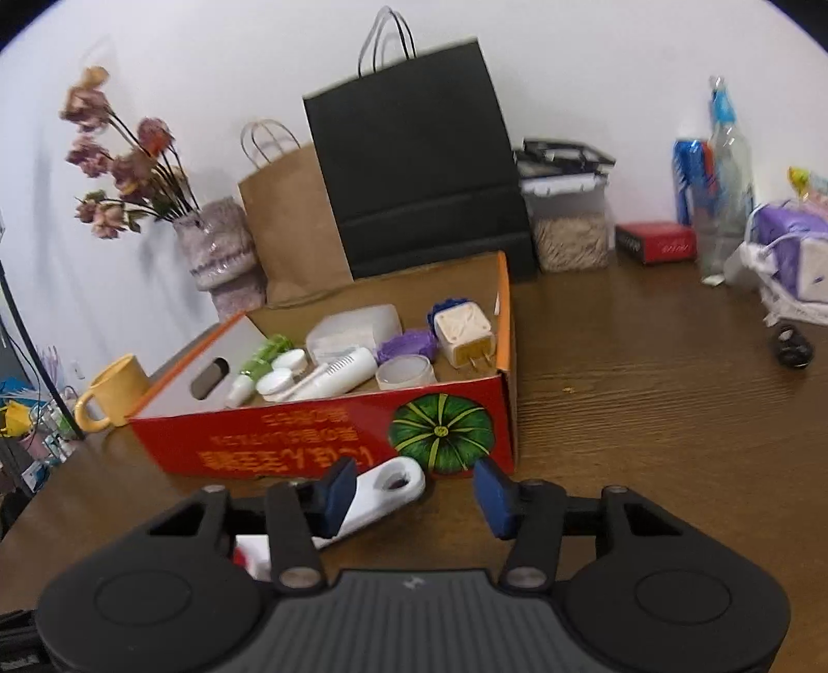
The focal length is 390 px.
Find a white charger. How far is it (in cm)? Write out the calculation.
Location: (463, 334)
Edge pixels: (456, 305), (473, 360)
Size in pixels = √((473 - 456)² + (360 - 305)²) = 58 px
Real size ≈ 5.0 cm
Distance = focal length × real size / size in pixels = 390 × 5.0 / 58 = 33.6 cm
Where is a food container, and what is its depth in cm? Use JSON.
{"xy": [567, 207], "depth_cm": 41.9}
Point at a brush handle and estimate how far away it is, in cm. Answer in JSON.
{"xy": [383, 492], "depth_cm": 20.2}
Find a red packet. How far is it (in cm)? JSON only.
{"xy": [655, 241], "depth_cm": 39.7}
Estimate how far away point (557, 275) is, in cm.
45.9
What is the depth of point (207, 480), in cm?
28.6
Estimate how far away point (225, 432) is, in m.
0.24
